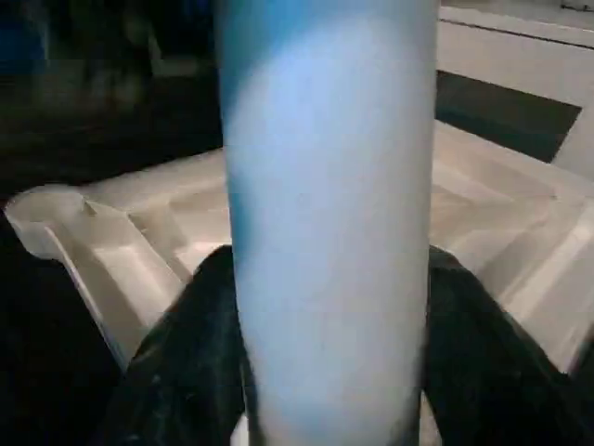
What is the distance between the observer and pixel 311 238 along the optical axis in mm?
65

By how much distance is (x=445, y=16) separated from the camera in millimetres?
588

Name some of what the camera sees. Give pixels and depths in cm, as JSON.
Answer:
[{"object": "leg", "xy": [329, 233], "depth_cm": 6.4}]

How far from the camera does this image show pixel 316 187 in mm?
63

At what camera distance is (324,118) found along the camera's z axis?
6.0cm

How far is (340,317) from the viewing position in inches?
2.69
